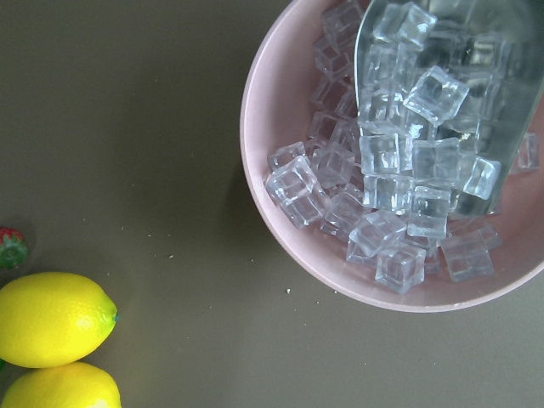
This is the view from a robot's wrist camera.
<question>How far into the scene is the spot at pixel (39,259), counting from the camera? I need it in cm. A rough figure will do. Format: JSON</question>
<answer>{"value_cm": 32}</answer>
<question>How far into the scene is the spot at pixel (121,93), counting from the camera? I need it in cm. A rough figure will do. Format: JSON</question>
<answer>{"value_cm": 32}</answer>
<question>How far into the scene is the spot at pixel (512,348), counting from the camera? I need it in cm. A rough figure will do. Format: JSON</question>
<answer>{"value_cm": 30}</answer>
<question>How far into the scene is the spot at pixel (206,112), counting from the camera? I need it in cm. A rough figure will do. Format: JSON</question>
<answer>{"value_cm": 31}</answer>
<question>How far into the scene is the spot at pixel (189,183), counting from the camera? I need it in cm. A rough figure will do. Format: JSON</question>
<answer>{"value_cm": 31}</answer>
